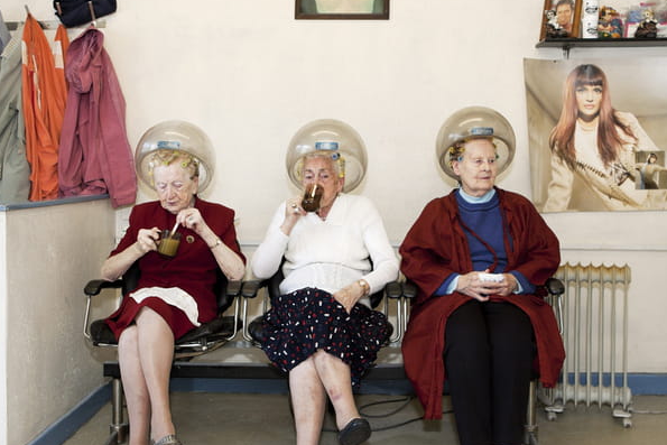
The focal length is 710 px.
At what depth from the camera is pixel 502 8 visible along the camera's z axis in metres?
3.33

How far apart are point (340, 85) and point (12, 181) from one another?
1559 millimetres

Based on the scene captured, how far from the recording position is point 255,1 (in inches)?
134

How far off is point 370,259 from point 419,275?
236 millimetres

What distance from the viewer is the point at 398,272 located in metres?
2.86

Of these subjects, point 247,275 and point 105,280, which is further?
point 247,275

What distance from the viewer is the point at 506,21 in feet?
10.9

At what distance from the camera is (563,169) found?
3346 mm

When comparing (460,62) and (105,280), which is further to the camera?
(460,62)

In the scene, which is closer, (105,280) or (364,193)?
(105,280)

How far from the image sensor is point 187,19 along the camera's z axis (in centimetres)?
343

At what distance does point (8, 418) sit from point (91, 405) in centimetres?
70

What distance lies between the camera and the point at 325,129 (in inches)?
115

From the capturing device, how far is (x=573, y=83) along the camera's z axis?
3.33m

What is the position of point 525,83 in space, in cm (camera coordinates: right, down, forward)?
(91, -66, 334)

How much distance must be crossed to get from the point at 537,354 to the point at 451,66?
4.86ft

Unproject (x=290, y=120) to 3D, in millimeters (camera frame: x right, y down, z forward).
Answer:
(-204, -492, 3417)

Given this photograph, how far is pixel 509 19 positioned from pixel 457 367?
5.78 ft

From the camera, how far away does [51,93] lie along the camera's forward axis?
3.32 metres

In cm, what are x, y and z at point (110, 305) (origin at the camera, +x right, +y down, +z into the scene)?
(-106, 39, 344)

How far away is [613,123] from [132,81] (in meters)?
2.32
